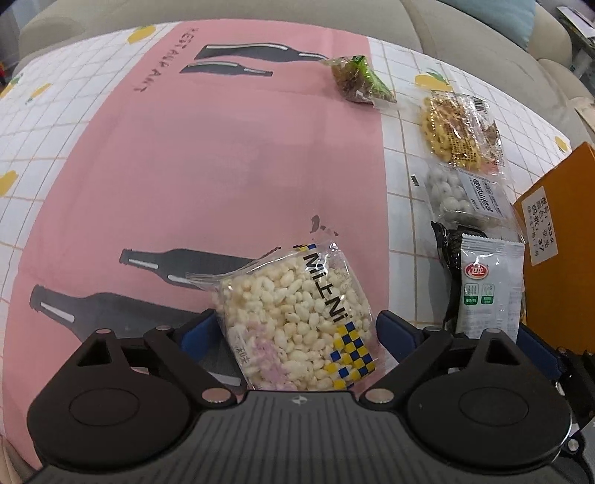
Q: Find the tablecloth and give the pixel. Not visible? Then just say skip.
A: <185, 148>
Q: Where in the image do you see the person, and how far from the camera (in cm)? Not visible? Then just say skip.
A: skip
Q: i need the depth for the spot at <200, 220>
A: 17.9 cm
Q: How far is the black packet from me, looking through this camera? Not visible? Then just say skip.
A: 16.7 cm
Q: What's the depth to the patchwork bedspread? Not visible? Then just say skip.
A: skip
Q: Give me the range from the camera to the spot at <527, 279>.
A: 18.7 cm
